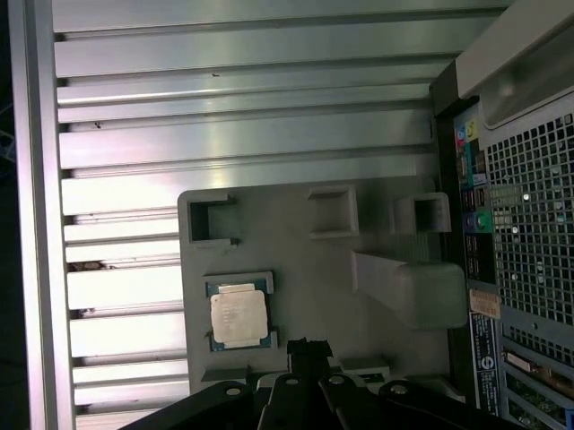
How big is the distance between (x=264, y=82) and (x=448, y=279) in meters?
0.23

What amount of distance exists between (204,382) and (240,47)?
282 millimetres

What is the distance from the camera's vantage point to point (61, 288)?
11.59 inches

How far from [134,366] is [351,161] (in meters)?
0.25

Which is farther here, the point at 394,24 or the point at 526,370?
the point at 394,24

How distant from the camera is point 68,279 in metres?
0.30

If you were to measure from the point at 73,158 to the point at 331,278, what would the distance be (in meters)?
0.24

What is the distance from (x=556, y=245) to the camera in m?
0.19

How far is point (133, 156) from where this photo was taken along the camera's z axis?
11.84 inches

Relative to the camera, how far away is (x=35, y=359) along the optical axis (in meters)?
0.29

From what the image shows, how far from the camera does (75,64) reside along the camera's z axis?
30.2 centimetres

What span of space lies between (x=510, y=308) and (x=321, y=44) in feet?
0.83

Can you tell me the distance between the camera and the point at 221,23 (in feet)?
1.00

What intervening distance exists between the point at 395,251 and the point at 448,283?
0.14 meters

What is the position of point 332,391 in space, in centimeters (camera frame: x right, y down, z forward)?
(1.3, 5.1, 10.5)

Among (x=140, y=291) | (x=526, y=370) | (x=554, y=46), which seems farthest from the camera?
(x=140, y=291)

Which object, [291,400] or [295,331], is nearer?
[291,400]

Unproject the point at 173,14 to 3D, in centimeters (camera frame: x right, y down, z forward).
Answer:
(-9.8, -17.8, 30.5)

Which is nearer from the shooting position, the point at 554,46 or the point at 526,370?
the point at 554,46

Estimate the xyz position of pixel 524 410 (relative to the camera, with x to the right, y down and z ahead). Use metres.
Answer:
(0.173, 0.140, 0.256)

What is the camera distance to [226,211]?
0.967 feet

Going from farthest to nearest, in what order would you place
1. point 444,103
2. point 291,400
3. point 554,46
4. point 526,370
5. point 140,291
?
point 140,291, point 444,103, point 526,370, point 554,46, point 291,400

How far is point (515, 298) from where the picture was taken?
230 millimetres
